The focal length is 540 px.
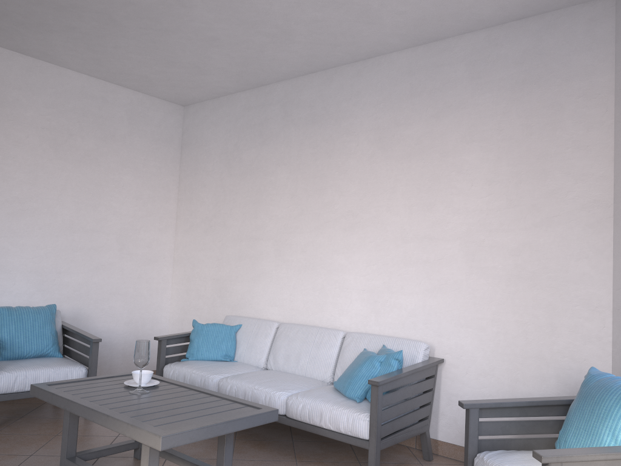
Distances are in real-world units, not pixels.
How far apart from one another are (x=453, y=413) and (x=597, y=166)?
70.9 inches

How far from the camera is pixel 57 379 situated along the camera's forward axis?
391 cm

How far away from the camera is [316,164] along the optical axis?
14.9 feet

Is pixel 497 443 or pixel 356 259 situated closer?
pixel 497 443

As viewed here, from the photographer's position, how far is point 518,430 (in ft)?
8.59

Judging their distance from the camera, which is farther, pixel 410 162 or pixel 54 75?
pixel 54 75

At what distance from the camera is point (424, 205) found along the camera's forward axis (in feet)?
12.6

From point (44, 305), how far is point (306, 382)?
2.49 metres

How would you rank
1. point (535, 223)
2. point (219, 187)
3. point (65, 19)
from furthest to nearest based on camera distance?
1. point (219, 187)
2. point (65, 19)
3. point (535, 223)

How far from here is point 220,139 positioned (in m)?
5.38

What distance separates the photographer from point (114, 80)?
510 centimetres

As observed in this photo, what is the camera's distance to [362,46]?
13.3ft

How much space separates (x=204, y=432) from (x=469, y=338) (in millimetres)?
1917

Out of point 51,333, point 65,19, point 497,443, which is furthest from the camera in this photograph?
point 51,333

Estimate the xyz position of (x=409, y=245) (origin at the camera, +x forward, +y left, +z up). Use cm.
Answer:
(390, -72, -9)

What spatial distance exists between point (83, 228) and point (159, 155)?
112cm

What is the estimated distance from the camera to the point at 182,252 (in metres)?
5.61

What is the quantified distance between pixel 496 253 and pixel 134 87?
12.4 ft

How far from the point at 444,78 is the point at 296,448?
2.77 m

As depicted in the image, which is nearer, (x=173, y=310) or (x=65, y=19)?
(x=65, y=19)

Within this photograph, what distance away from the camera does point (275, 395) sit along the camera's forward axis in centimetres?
354

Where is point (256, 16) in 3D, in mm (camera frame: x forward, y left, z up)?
(3667, 366, 1474)

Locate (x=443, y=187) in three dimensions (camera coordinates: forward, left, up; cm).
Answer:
(377, -93, 32)
